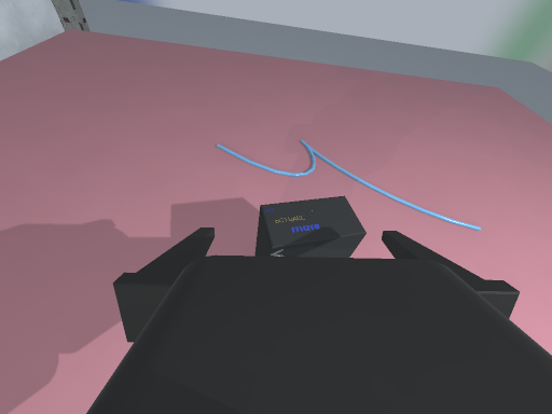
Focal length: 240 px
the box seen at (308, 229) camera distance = 143 mm
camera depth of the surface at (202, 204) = 254 mm
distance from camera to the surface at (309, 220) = 148 mm
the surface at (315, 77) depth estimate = 533 mm
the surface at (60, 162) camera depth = 270 mm
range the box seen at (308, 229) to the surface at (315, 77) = 499 mm
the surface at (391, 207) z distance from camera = 286 mm
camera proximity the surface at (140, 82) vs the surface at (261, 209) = the surface at (261, 209)
